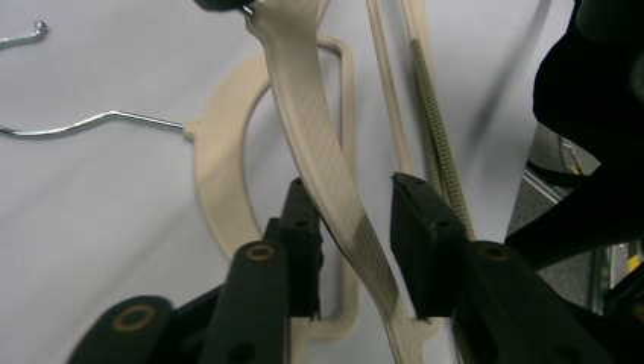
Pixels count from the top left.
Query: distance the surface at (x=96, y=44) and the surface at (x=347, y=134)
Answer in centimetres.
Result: Best guess: 11.8 cm.
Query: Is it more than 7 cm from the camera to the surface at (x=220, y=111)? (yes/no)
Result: yes
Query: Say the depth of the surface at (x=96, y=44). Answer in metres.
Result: Around 0.141 m.
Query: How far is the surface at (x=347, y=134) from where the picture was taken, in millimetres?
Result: Estimated at 165 mm.
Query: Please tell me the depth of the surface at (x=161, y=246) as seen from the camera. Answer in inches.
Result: The surface at (x=161, y=246) sits about 4.6 in away.
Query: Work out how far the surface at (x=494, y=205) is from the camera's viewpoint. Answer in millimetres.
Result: The depth is 178 mm.
